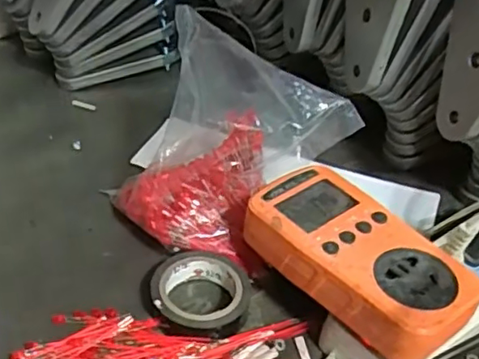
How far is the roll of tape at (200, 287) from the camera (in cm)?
36.6
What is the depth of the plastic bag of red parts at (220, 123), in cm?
38.6
